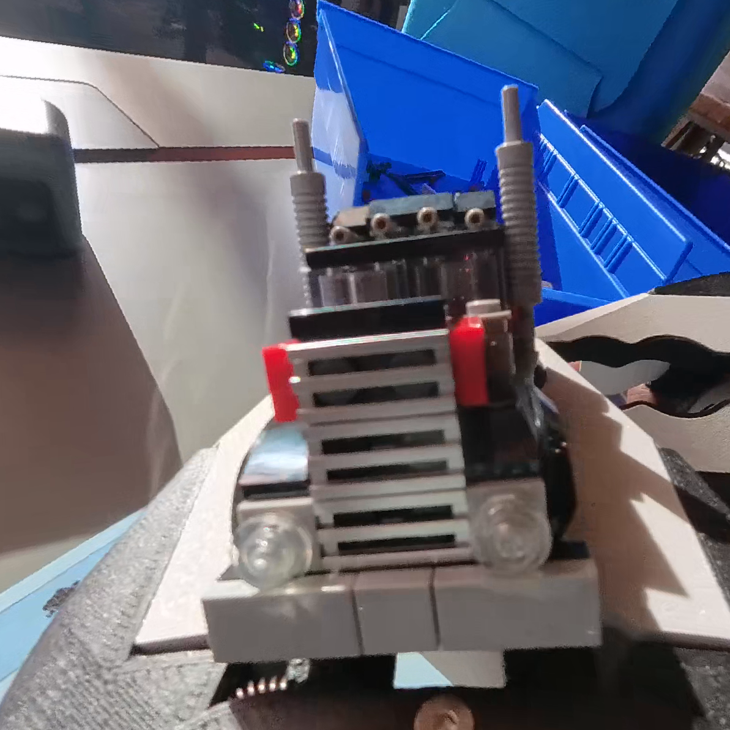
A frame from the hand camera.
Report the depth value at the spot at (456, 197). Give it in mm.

Around 92 millimetres.

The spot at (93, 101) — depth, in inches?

Around 16.0 inches.

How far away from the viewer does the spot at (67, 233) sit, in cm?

Around 26.4 centimetres.

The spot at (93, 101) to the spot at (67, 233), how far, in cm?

Around 19.8 centimetres.

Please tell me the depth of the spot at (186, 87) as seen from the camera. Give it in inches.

Around 19.0 inches.

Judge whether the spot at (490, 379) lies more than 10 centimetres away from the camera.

No.

